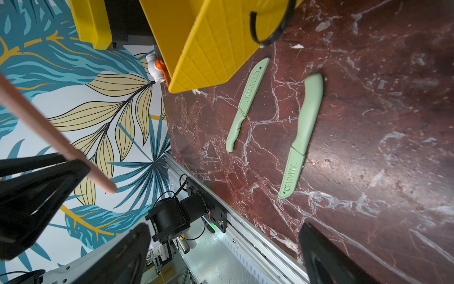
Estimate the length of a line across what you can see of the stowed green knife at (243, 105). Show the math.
Physical size ≈ 16.2 cm
Edges: (226, 149), (262, 59)
Apparent size = √((262 − 226)² + (149 − 59)²) = 97 px
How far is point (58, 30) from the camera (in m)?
0.43
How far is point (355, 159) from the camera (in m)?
0.17
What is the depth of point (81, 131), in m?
0.50
